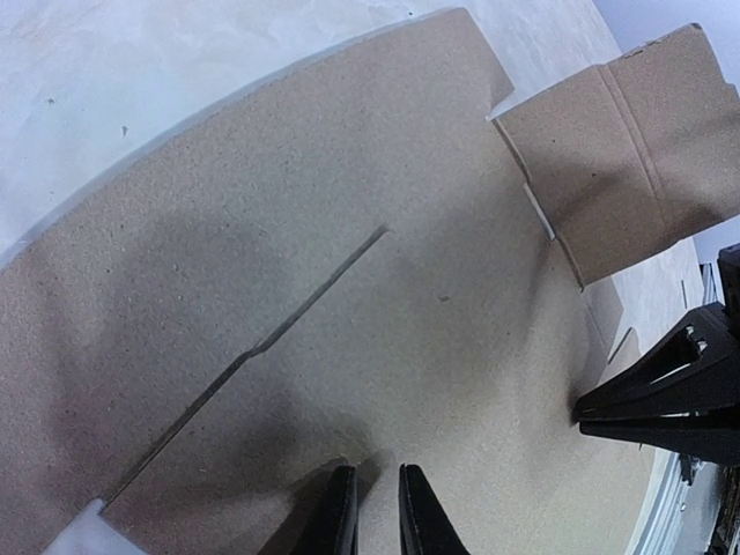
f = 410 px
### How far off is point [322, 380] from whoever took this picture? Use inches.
4.0 inches from the camera.

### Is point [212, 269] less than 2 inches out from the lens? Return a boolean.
False

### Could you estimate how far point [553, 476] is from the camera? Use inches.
Point [553, 476] sits about 6.1 inches away.

